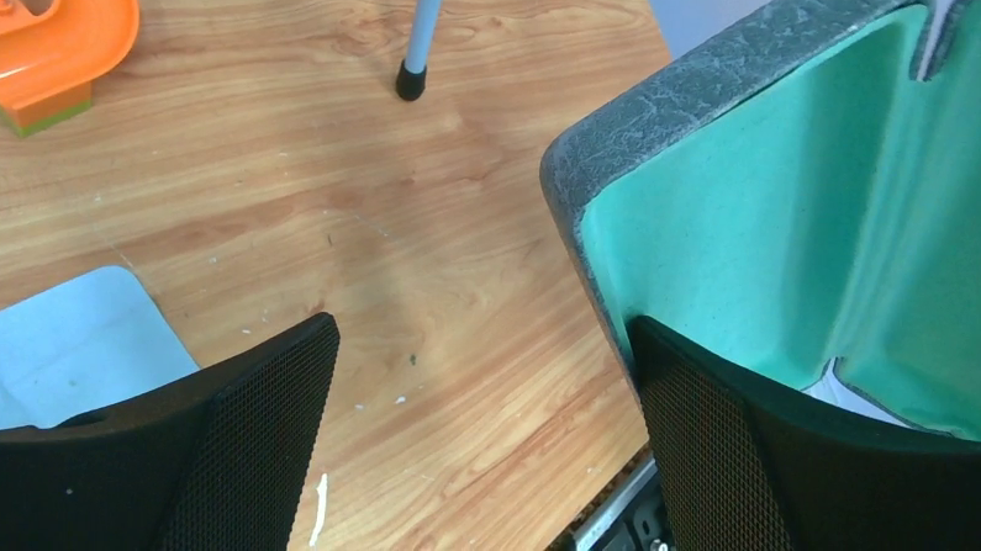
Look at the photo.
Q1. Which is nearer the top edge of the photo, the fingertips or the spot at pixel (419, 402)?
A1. the fingertips

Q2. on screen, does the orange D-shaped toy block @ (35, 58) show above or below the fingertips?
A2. above

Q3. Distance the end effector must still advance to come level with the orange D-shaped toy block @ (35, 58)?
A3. 12.5 centimetres

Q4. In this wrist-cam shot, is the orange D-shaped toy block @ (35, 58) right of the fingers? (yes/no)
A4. no

